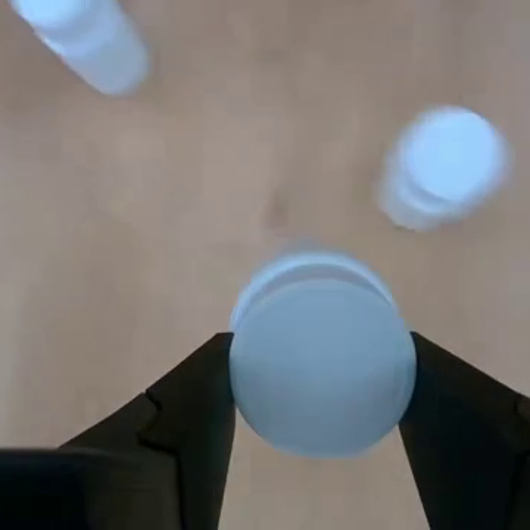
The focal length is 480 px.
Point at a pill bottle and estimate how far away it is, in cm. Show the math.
Pixel: (321, 365)
Edges: (323, 252), (323, 457)
Span in the image = 457 - 252 = 205 px
Physical span ≈ 4.2 cm
Distance = focal length · physical span / span in the image = 480 · 4.2 / 205 = 9.8 cm
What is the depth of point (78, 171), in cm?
27.6
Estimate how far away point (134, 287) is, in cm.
26.8
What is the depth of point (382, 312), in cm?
8.9
